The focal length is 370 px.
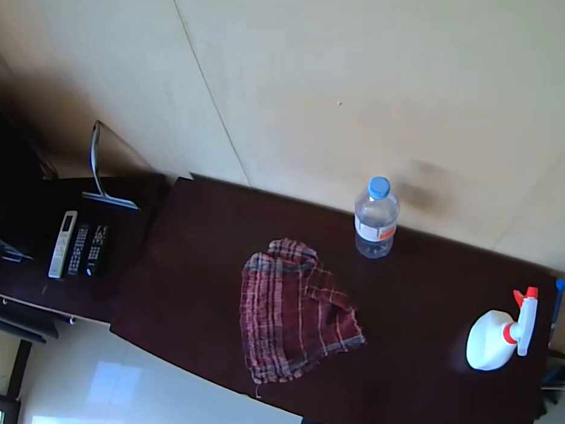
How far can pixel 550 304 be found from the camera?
580mm

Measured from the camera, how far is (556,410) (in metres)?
0.993

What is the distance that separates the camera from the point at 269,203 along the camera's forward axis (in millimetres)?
854

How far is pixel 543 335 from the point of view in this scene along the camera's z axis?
1.840ft

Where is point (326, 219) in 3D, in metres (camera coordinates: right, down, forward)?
(0.098, 0.016, 0.833)

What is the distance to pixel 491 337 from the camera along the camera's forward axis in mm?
475

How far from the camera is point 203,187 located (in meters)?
0.892

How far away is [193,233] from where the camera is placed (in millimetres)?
832

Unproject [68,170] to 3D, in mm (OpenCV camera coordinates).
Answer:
(-716, -150, 1078)

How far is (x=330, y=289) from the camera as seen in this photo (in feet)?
2.174

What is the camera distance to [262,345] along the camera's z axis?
2.168ft

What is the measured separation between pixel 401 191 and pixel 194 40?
1.382 feet

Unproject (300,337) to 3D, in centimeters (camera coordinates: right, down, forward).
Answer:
(2.8, 22.8, 65.7)

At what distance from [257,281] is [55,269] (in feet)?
1.986

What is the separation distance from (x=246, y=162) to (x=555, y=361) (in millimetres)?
1361
